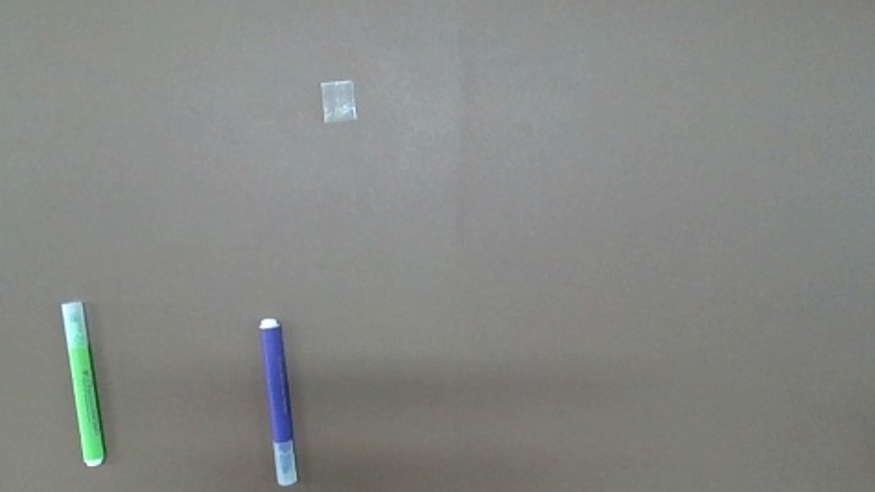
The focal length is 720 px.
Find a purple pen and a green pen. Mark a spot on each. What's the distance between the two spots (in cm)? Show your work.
Purple pen: at (271, 332), depth: about 55.3 cm
Green pen: at (70, 312), depth: about 55.6 cm
Gap across the image: about 15.9 cm
Depth gap = 55.6 - 55.3 = 0.3 cm
Distance = sqrt(gap across the image^2 + depth gap^2) = sqrt(15.9^2 + 0.3^2) = 15.9 cm
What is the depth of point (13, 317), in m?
0.565
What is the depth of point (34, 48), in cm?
53.8
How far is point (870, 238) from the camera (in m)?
0.535
